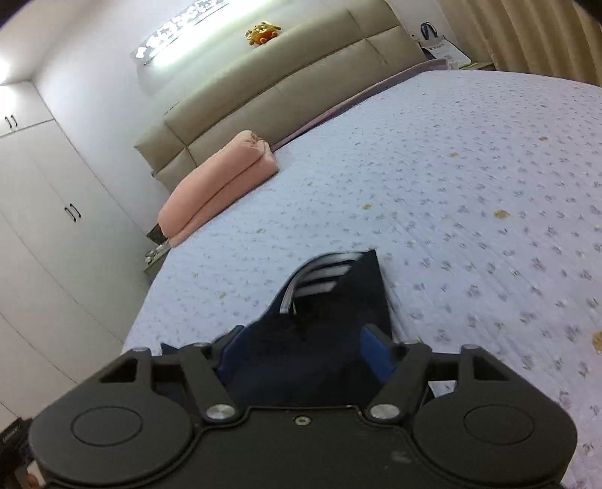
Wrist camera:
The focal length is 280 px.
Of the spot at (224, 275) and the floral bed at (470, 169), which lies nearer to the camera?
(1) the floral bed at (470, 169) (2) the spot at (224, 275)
(1)
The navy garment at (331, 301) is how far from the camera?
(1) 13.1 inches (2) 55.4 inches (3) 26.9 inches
(1)
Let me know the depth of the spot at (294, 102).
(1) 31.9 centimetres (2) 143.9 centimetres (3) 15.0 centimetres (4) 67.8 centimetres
(2)
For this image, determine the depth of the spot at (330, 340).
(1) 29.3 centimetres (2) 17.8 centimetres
(1)
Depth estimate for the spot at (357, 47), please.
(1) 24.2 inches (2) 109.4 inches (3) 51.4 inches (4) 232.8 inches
(3)
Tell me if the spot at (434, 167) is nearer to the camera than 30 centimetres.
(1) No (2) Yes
(1)
